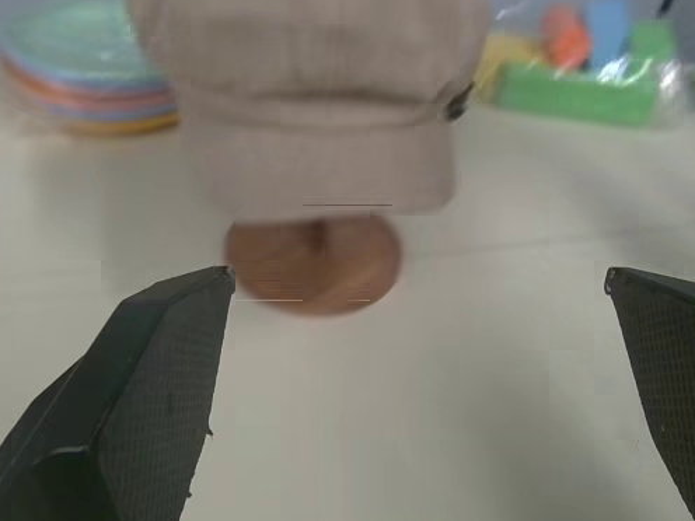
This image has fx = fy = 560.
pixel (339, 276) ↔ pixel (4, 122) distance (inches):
15
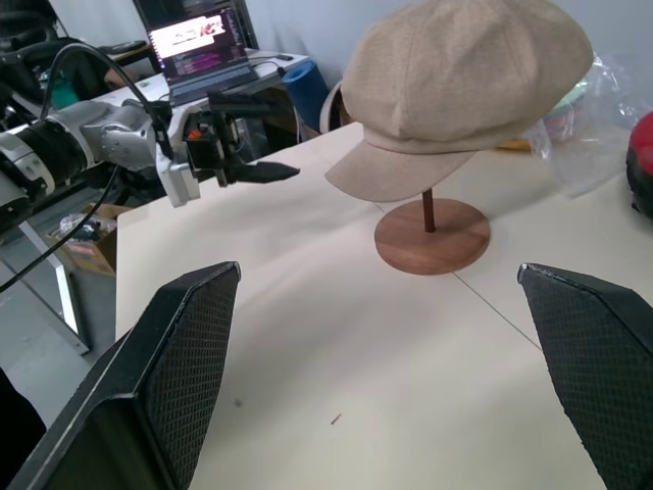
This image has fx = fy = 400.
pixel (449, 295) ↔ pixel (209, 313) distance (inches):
15
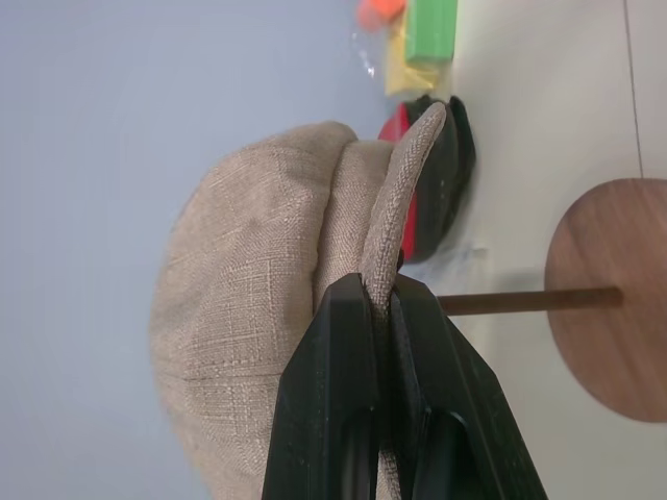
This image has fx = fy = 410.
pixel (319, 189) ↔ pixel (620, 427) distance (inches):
10
